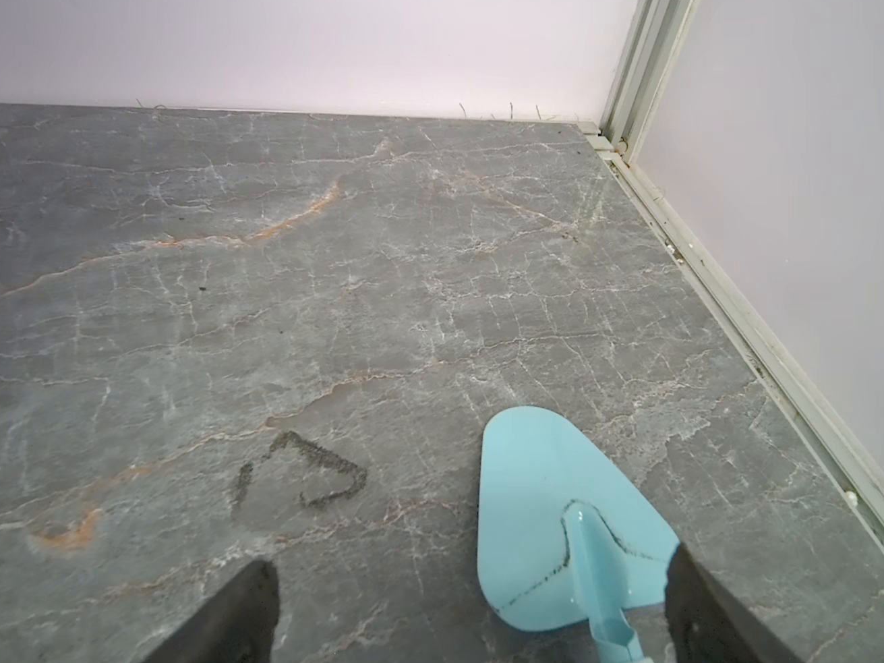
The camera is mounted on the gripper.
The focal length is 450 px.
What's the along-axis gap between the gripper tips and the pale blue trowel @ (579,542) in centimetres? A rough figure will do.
4 centimetres
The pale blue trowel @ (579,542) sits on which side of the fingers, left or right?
right
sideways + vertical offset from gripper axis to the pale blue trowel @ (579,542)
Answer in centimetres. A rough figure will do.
right 4 centimetres; down 4 centimetres
